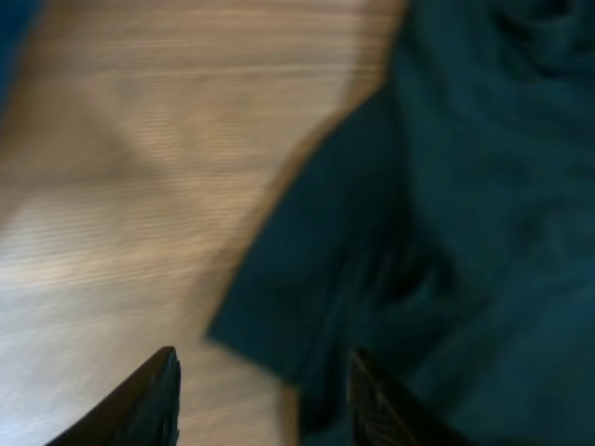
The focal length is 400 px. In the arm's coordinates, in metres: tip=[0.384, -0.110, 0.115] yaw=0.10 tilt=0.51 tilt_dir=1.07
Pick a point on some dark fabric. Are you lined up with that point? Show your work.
Dark fabric: at (458, 248)
Where the gripper would land: (193, 276)
Error right in the image: about 0.178 m
Error up in the image: about 0.012 m
Image right, in the arm's axes = (cos(yaw), sin(yaw)) = (cos(0.10), sin(0.10)) = (0.995, 0.100)
Image up, in the arm's axes = (-sin(yaw), cos(yaw)) = (-0.100, 0.995)
Move = error right * image right + error up * image up = 0.178 * (0.995, 0.100) + 0.012 * (-0.100, 0.995) = (0.176, 0.030) m
Goal = tip + move = (0.384, -0.110) + (0.176, 0.030) = (0.560, -0.080) m
Length of the move = sqrt(0.176^2 + 0.030^2) = 0.179 m
Lined up (within 0.02 m)? 0.179 >= 0.02, so no
